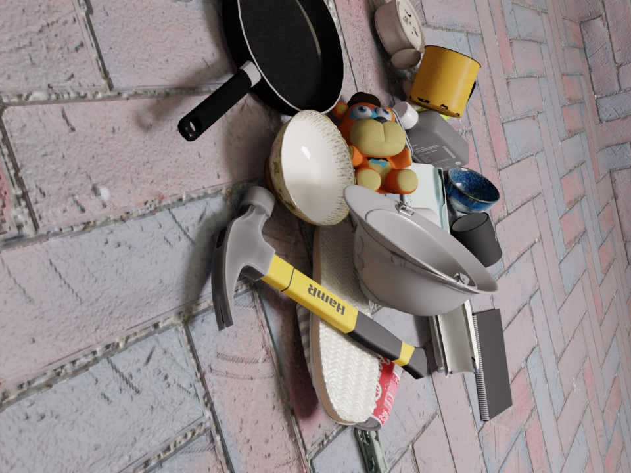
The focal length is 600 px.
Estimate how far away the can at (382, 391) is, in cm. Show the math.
Endpoints: (393, 362), (368, 430)
Real size ≈ 9.8 cm
Size in the image = √((393 - 368)² + (430 - 362)²) = 72 px
Distance = focal length × real size / size in the image = 600 × 9.8 / 72 = 81.7 cm
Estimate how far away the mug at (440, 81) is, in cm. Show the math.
Endpoints: (455, 50), (434, 111)
Real size ≈ 10.8 cm
Size in the image = √((455 - 434)² + (111 - 50)²) = 65 px
Distance = focal length × real size / size in the image = 600 × 10.8 / 65 = 99.7 cm
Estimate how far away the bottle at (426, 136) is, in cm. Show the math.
Endpoints: (394, 106), (467, 163)
Real size ≈ 16.0 cm
Size in the image = √((467 - 394)² + (163 - 106)²) = 93 px
Distance = focal length × real size / size in the image = 600 × 16.0 / 93 = 103.2 cm
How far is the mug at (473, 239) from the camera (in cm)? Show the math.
Endpoints: (459, 217), (501, 258)
Real size ≈ 11.6 cm
Size in the image = √((501 - 459)² + (258 - 217)²) = 59 px
Distance = focal length × real size / size in the image = 600 × 11.6 / 59 = 118.0 cm
